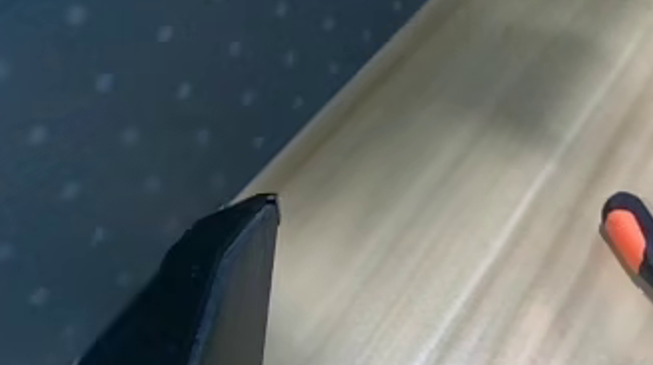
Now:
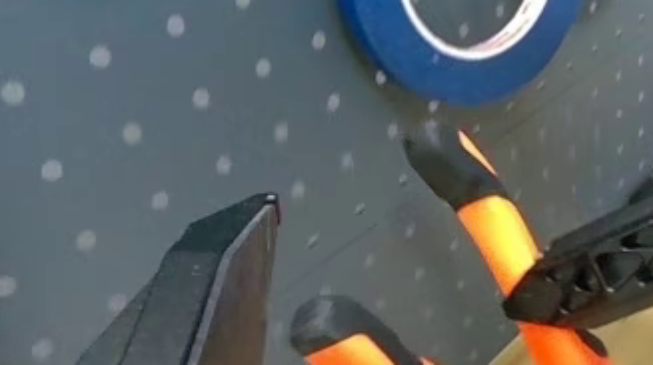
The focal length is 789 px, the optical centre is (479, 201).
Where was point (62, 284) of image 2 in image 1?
out of view
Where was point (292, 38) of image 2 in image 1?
out of view
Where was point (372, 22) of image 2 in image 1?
out of view
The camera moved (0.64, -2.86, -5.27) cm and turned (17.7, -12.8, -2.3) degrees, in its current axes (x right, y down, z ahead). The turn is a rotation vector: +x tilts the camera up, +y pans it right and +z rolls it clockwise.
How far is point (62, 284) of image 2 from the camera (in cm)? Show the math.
Match in image 1: out of view, so can't triangulate
Depth by eye ≈ 22.7 cm
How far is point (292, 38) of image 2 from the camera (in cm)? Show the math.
Match in image 1: out of view, so can't triangulate
Depth by eye ≈ 26.6 cm
